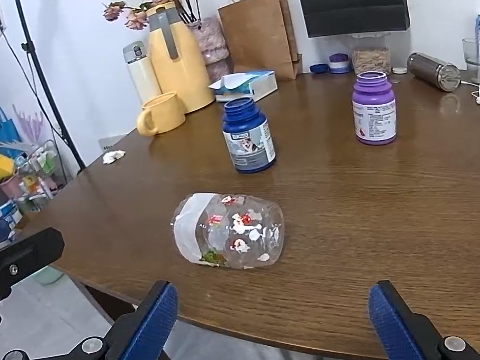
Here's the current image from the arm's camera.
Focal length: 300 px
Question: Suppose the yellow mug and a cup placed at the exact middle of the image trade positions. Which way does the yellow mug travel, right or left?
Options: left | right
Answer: right

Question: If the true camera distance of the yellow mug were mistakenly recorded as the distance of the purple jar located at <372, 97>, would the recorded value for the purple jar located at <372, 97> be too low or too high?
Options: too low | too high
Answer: too high

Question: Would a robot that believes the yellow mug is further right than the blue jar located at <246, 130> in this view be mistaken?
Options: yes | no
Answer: yes

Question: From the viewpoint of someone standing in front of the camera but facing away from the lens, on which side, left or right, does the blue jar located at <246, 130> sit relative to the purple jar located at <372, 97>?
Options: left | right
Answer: left

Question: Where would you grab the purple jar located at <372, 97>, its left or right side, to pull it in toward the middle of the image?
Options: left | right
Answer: left

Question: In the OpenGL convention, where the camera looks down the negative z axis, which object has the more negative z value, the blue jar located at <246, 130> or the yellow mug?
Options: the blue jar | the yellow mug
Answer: the yellow mug

